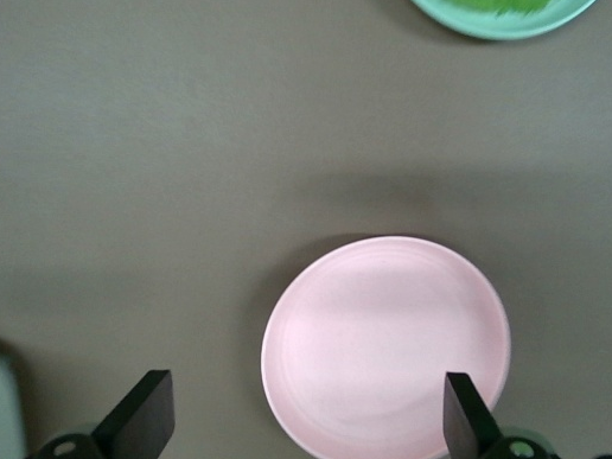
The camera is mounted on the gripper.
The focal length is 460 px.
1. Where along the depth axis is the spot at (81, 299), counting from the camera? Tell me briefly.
It's about 15 inches away.
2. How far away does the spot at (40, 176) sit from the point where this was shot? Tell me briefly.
Depth: 14 inches.
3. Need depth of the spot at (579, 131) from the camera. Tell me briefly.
The camera is 14 inches from the spot at (579, 131).
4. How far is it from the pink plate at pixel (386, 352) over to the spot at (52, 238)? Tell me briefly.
Around 11 inches.
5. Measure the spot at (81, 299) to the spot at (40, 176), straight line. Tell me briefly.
My estimate is 4 inches.
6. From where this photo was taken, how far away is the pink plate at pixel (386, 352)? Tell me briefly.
Roughly 15 inches.
